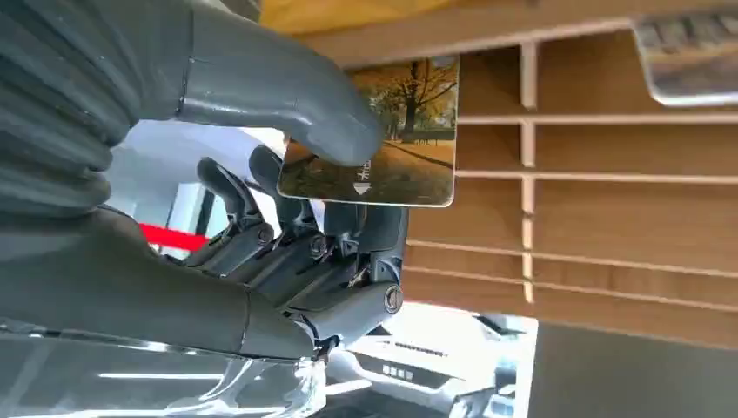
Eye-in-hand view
<question>Give the depth of the surface at (410, 222) relative to the camera. Answer in cm. Leave out the unit.</question>
<answer>20.0</answer>
